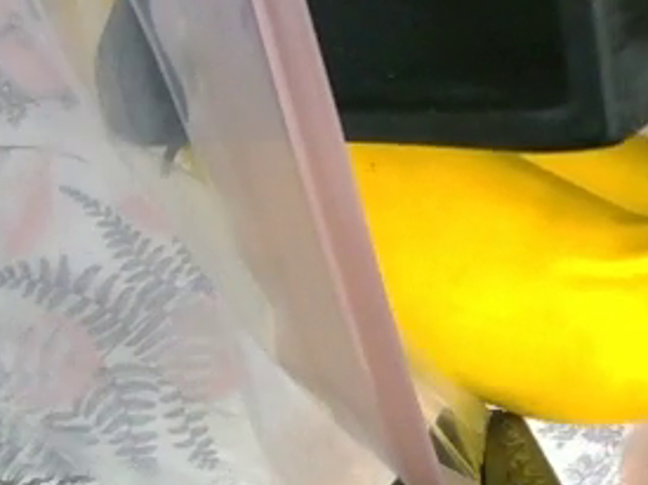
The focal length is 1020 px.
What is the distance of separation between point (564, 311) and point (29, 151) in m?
0.245

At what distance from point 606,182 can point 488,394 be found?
0.107ft

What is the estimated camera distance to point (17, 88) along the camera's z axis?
1.099ft

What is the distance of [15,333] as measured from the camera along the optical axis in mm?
333

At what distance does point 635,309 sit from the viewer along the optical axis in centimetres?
12.2

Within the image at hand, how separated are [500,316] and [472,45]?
0.033 m

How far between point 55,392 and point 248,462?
0.064 meters

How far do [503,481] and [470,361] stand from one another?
0.91 inches

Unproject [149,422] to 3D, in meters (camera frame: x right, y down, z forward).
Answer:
(-0.054, 0.057, 0.332)

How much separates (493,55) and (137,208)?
0.757 ft

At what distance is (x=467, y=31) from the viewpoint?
11.8 cm

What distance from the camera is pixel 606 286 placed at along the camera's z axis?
12.3 centimetres

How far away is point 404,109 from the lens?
12.1cm

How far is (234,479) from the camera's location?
33.1 centimetres

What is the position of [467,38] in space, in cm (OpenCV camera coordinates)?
(1.7, -2.4, 11.8)

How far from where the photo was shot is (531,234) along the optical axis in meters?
0.126

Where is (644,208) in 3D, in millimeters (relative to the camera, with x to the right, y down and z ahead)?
(43, -5, 131)

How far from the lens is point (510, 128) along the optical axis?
110 mm
